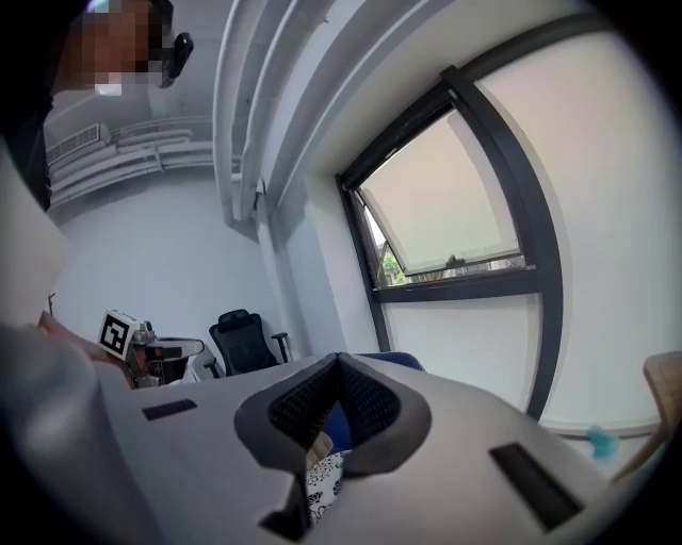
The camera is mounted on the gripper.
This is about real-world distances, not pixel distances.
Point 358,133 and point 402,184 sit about 38.4 centimeters from each other.
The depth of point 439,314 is 72.8 centimeters.
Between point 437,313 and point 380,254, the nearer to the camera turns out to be point 437,313.
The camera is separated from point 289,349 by 128.7 centimeters.
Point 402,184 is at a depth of 86.4 centimeters.
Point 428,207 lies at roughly 80.6 centimeters from the camera.
